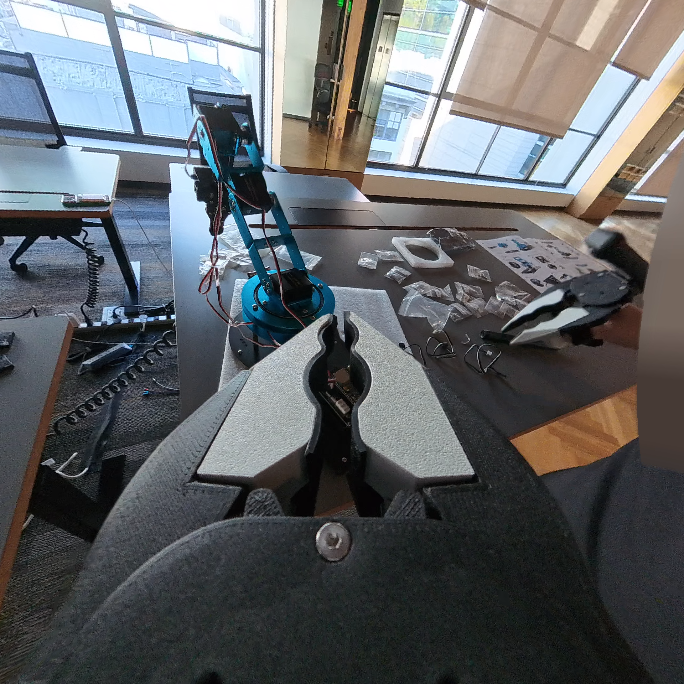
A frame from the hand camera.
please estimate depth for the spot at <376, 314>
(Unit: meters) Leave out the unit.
0.51
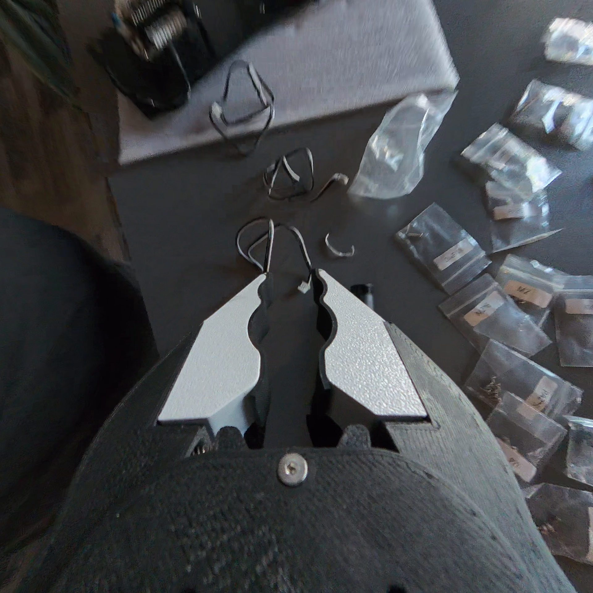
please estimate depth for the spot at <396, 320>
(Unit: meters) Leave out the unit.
0.19
